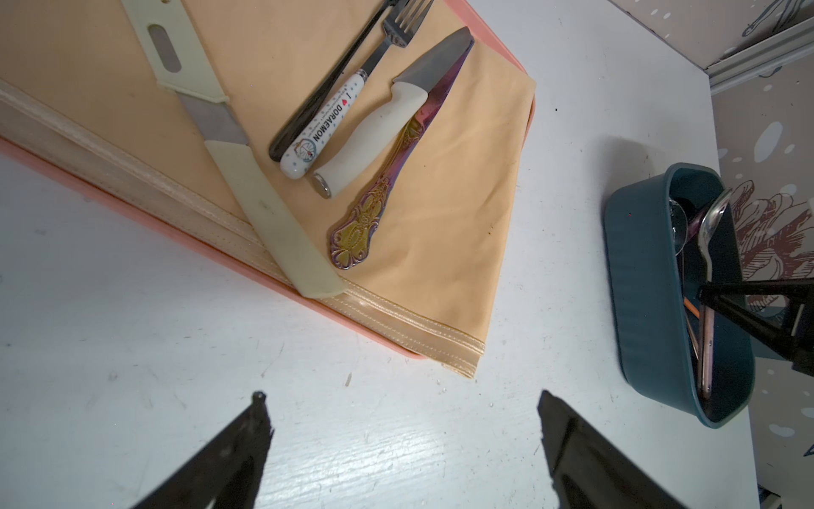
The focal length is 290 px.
[request] For alignment with the fork at (391,39), how should the TCP move across and up or down in its own frame?
[reply] left by 1.1 centimetres / up by 12.3 centimetres
[request] how far forward must the claw go to be level with the white-handled knife at (374,132)
[reply] 13.9 centimetres
[request] Give me the side offset to the white-handled knife at (374,132), measured from the fingertips.
[reply] left by 2.0 centimetres
[request] I'm trying to aim at the orange cloth at (462,185) — tell me the sideways and up/down shift.
[reply] right by 4.6 centimetres / up by 2.7 centimetres
[request] I need to know whether the large silver spoon at (710,229) is less than 27 centimetres from the hand's fingertips.
[reply] nope
